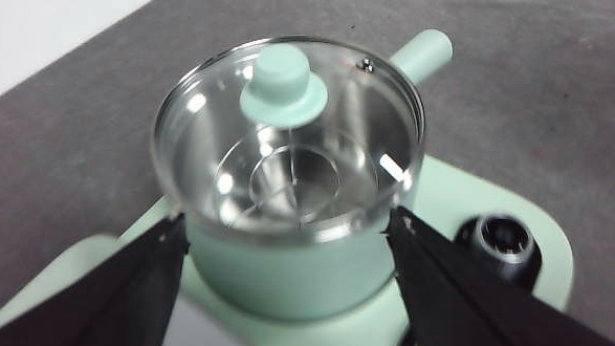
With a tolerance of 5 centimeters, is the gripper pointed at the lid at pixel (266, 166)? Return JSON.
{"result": false}
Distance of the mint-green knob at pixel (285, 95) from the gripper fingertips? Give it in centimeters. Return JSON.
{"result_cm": 13.3}
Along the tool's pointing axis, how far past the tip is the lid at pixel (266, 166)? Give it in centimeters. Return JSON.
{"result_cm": 20.3}
